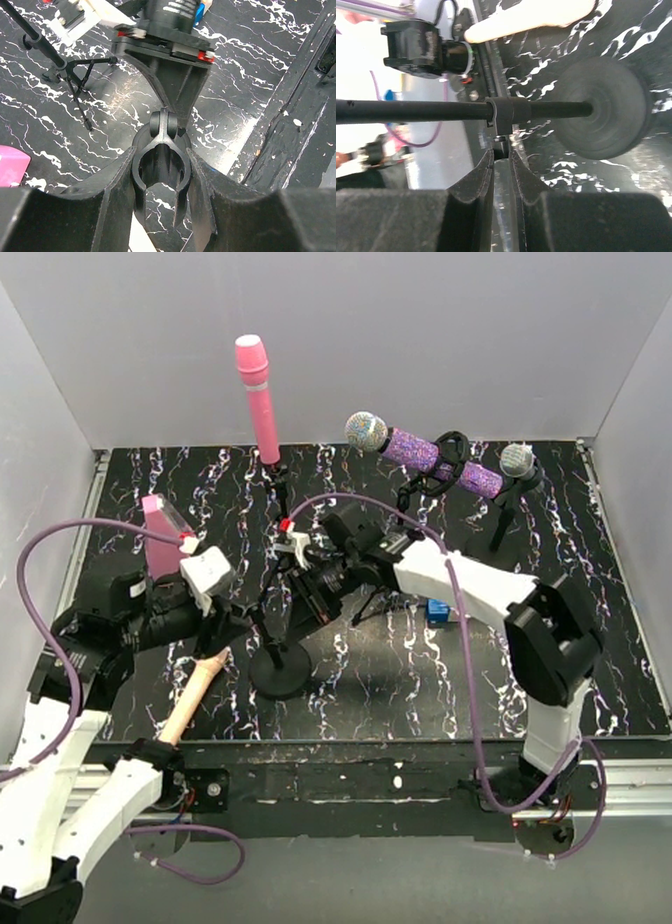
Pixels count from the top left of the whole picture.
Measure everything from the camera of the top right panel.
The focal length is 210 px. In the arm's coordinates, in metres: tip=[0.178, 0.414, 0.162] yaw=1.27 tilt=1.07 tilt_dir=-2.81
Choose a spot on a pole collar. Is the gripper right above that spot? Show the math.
Pole collar: at (506, 112)
Going straight down, the gripper lands at: (502, 155)
Offset right in the image ~ 0.004 m
Offset up in the image ~ 0.031 m
Image right, in the arm's axes = (cos(yaw), sin(yaw)) = (cos(1.27), sin(1.27)) = (0.296, 0.955)
Image up, in the arm's axes = (-sin(yaw), cos(yaw)) = (-0.955, 0.296)
Move = offset right * image right + offset up * image up = 0.004 * (0.296, 0.955) + 0.031 * (-0.955, 0.296) = (-0.028, 0.013) m
Target = tip + move = (0.178, 0.414) + (-0.028, 0.013) = (0.150, 0.427) m
Distance to move = sqrt((-0.028)**2 + 0.013**2) = 0.031 m
Lined up (within 0.02 m)? 0.031 >= 0.02, so no
